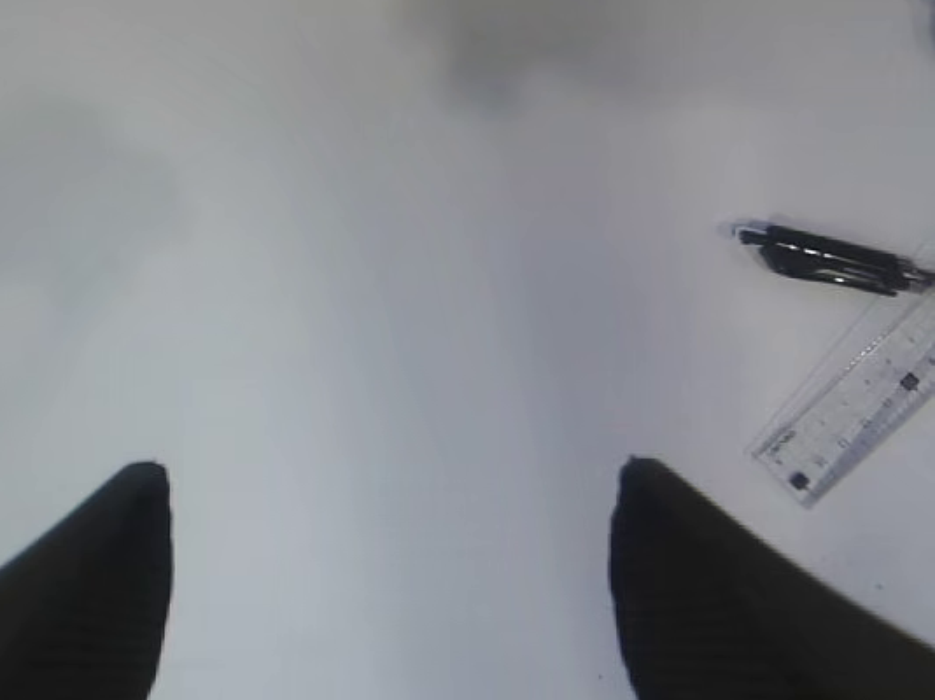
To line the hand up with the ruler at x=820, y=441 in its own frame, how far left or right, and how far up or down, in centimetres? 15.3 centimetres to the right, 8.4 centimetres down
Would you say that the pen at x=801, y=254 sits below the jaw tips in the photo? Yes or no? no
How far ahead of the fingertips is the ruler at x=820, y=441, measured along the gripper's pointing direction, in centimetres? 16.6 centimetres
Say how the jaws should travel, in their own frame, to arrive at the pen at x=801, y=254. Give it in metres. 0.142 metres to the right, 0.020 metres down, 0.181 metres forward
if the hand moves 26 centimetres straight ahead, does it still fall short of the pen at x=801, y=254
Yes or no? no
